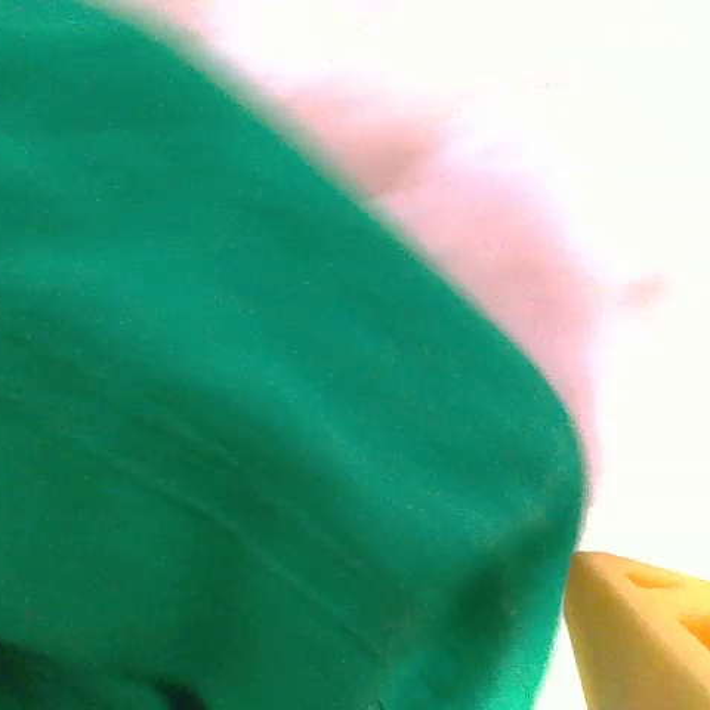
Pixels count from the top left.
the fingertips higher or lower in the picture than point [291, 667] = higher
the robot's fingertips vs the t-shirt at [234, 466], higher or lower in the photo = lower
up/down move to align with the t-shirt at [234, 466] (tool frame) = up 1.9 cm
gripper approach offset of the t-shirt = 0.5 cm
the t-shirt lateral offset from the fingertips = left 2.3 cm
